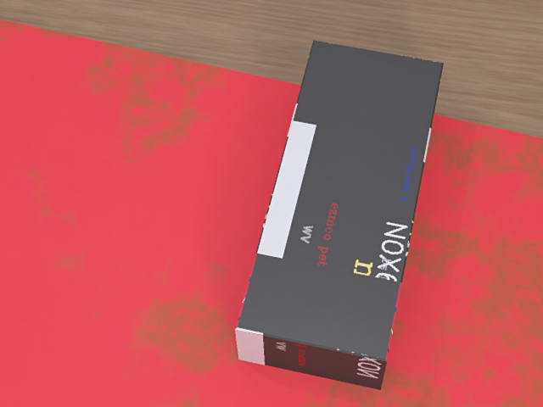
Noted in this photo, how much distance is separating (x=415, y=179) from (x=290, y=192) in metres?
0.06

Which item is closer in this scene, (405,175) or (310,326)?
(310,326)

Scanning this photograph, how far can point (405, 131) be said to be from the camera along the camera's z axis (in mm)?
501

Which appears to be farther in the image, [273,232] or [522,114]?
[522,114]

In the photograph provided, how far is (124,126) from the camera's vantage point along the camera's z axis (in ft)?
1.81

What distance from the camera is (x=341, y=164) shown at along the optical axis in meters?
0.49

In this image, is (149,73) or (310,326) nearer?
(310,326)

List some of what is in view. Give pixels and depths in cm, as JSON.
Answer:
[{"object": "box", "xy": [341, 216], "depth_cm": 47.8}]

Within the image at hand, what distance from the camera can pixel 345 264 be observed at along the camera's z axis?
1.528 feet

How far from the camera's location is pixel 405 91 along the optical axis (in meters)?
0.51

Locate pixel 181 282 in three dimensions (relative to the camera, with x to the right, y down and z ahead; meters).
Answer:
(-0.044, 0.039, 0.505)

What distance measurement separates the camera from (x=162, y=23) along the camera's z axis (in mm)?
588

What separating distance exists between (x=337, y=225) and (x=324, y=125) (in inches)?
2.22

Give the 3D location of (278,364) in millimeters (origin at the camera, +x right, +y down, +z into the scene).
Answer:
(3, 75, 477)

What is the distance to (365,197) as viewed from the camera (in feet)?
1.58

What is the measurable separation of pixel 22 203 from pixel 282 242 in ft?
0.48

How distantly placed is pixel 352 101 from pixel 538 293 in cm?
13.0

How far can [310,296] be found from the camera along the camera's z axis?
0.46 meters
